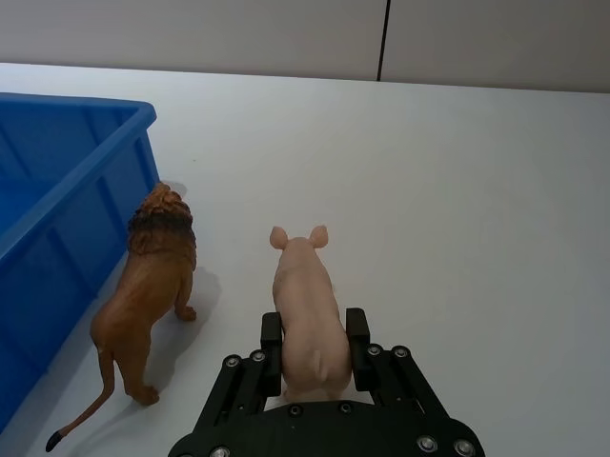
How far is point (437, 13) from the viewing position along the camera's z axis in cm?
43.1

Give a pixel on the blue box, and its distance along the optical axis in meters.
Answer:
[67,180], 0.194 meters

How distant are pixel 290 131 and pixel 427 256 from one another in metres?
0.200

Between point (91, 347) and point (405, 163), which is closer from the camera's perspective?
point (91, 347)

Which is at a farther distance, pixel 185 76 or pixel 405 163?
pixel 185 76

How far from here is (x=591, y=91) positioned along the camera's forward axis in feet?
1.529

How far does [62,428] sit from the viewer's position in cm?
15.5

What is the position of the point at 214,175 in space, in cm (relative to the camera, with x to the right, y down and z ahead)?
(-7.7, -4.7, 32.7)

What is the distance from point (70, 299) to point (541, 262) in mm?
293

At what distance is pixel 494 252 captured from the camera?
0.259m

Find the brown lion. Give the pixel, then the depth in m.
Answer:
(152, 276), 0.174 m

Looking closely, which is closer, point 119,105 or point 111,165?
point 111,165

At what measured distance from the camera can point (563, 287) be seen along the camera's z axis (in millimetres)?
236

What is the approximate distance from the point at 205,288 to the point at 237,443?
14.3cm

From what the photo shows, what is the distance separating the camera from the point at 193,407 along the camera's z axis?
0.180 meters

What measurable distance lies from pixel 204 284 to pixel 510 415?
18.1 cm

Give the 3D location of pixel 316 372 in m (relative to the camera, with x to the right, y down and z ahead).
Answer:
(0.005, 0.058, 0.150)

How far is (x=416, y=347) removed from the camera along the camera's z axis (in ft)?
0.671

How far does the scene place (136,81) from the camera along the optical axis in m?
0.478

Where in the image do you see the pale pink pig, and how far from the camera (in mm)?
(307, 304), 166 mm
